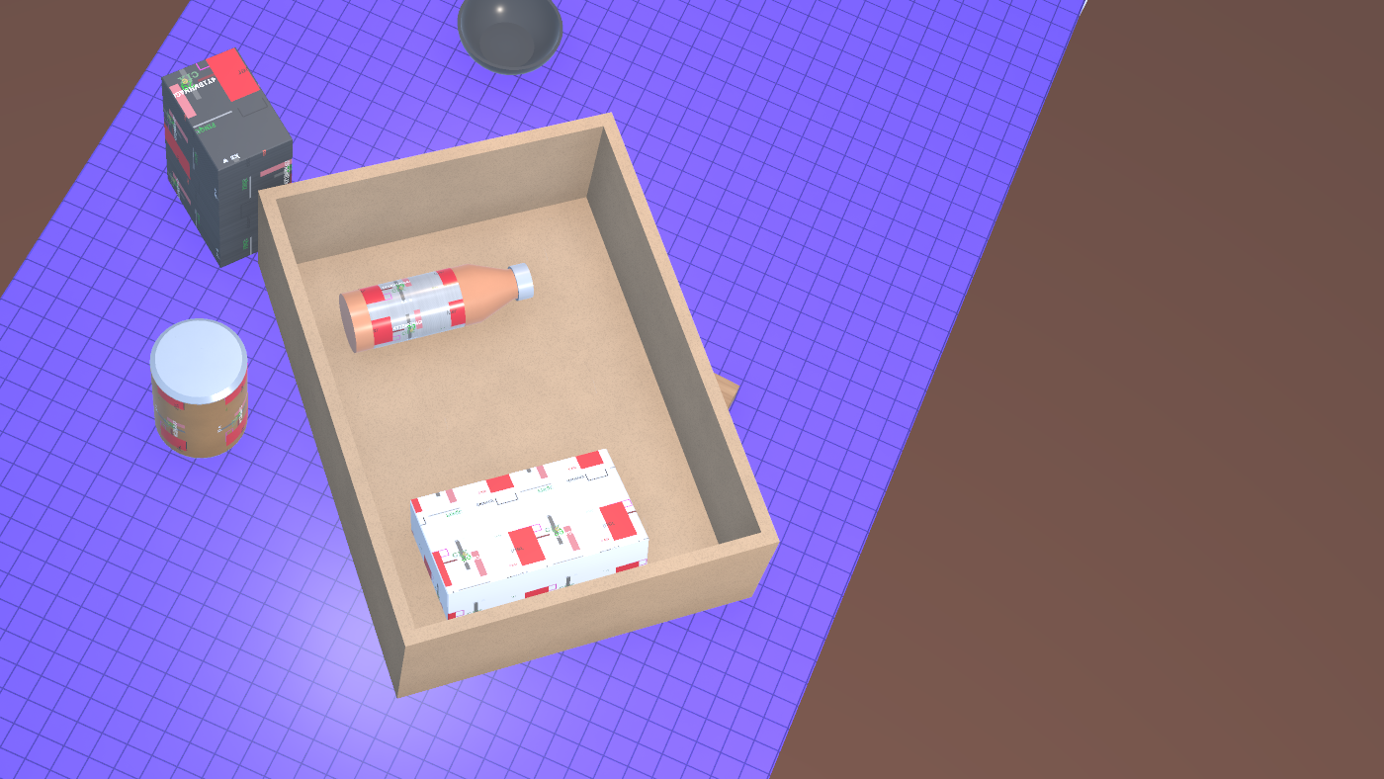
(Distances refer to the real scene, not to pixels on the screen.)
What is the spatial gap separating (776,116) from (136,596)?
28.10 inches

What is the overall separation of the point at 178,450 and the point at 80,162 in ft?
4.154

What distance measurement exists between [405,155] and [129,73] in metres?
1.191

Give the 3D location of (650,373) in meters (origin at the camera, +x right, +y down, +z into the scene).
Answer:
(-0.035, -0.014, 2.055)

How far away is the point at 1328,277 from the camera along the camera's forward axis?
3342 mm

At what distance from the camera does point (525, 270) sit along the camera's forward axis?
2033mm

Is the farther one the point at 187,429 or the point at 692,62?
the point at 692,62

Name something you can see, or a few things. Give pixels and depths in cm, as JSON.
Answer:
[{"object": "box", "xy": [528, 533], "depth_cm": 191.6}, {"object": "bowl", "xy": [510, 34], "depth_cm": 218.0}]

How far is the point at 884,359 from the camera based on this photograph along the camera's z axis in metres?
2.101

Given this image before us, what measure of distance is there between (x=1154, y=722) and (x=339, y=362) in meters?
1.389

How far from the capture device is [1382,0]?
356.9cm

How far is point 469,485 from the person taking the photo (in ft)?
6.376

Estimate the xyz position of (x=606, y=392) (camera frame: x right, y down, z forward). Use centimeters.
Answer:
(-7.2, 0.3, 204.1)

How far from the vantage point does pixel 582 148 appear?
2.039 metres

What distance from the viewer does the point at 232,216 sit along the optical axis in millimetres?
1972

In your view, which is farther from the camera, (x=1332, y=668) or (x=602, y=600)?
(x=1332, y=668)

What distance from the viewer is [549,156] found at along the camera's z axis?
6.664 feet

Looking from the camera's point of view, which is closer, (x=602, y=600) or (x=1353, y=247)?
(x=602, y=600)
